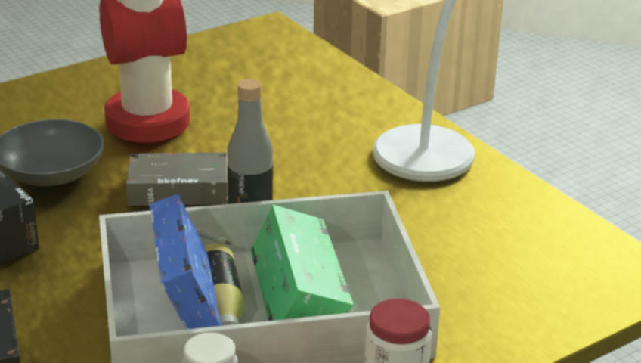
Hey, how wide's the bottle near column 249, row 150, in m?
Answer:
0.05
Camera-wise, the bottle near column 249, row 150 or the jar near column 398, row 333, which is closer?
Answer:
jar
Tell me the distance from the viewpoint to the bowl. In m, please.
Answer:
1.91
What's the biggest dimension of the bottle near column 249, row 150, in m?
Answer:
0.16
